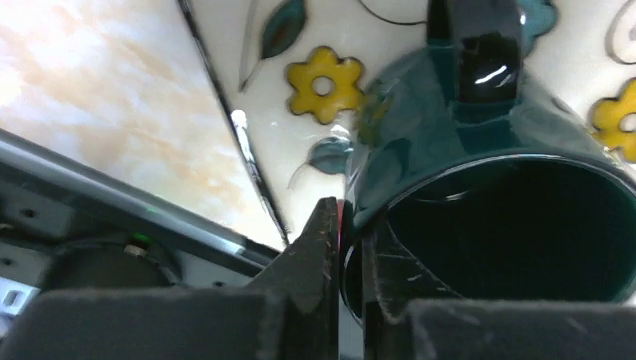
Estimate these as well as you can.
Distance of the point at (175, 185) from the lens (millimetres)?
about 222mm
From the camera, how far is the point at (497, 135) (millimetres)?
about 99mm
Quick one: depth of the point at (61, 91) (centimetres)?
about 19cm
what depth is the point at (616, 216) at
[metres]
about 0.11m
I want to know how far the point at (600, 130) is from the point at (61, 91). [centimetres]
about 24cm
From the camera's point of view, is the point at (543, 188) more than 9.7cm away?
yes
